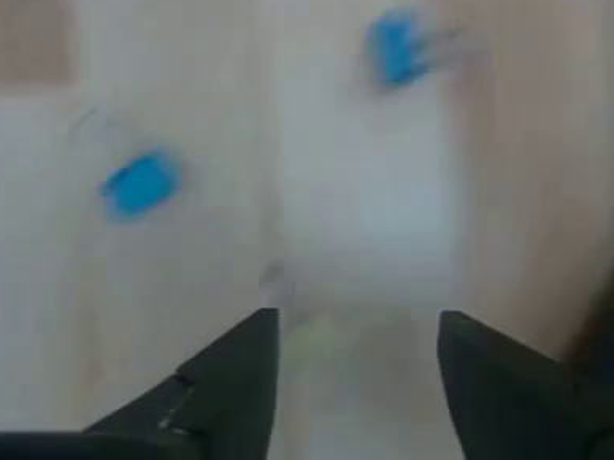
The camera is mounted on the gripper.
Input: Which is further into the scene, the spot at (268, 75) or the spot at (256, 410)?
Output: spot at (268, 75)
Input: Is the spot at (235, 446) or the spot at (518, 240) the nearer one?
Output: spot at (235, 446)
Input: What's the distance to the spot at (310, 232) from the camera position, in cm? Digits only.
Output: 12
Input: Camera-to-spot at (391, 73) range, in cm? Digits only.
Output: 13
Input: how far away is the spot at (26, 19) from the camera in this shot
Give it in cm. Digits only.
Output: 12
